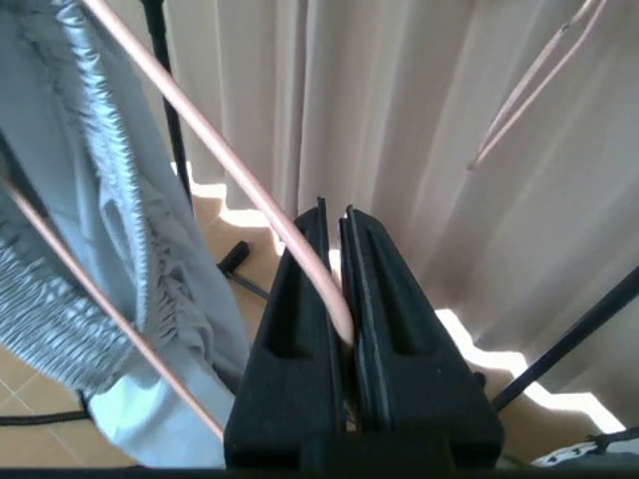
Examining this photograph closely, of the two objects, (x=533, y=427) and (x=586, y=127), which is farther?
(x=533, y=427)

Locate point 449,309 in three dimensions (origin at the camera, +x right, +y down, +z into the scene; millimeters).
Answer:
(342, 184, 1148)

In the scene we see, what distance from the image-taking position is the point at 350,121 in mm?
893

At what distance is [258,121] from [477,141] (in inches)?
19.23

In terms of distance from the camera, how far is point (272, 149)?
1.067m

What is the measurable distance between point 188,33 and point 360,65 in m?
0.415

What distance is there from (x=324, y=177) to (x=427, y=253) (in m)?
0.313

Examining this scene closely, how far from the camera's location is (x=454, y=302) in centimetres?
112.1

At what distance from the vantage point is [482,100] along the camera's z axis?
2.419ft

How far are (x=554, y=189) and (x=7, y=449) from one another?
4.082 ft

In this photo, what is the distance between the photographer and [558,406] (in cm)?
101.9

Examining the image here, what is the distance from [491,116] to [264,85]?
1.532 feet

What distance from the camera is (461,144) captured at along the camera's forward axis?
0.813 meters

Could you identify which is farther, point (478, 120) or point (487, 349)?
point (487, 349)

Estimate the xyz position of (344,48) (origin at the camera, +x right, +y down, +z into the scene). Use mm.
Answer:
(45, -344, 781)

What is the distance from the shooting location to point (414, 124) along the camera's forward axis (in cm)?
82.1

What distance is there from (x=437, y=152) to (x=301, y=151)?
309 mm

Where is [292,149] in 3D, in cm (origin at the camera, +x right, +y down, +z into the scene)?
(-6.3, -21.1, 102.0)

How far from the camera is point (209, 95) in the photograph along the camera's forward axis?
3.481ft

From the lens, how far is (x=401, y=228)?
3.460 feet

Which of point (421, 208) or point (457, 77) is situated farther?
point (421, 208)
